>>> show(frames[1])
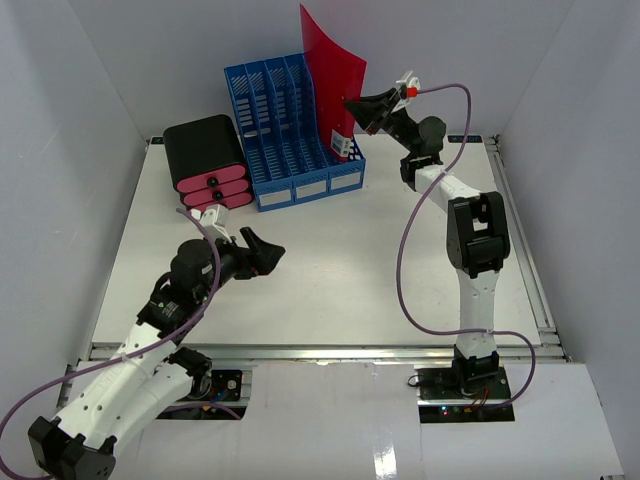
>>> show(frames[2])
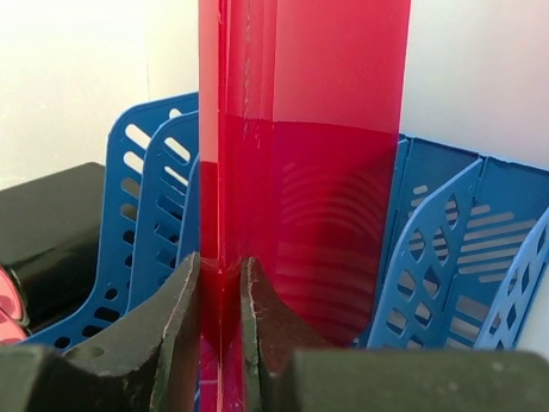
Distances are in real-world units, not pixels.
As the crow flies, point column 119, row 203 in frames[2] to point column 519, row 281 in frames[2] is 0.310 metres.
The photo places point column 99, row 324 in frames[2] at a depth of 0.434 metres.
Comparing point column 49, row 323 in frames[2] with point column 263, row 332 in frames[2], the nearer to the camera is point column 263, row 332 in frames[2].
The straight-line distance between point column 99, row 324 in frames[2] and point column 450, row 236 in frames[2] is 0.322 metres.
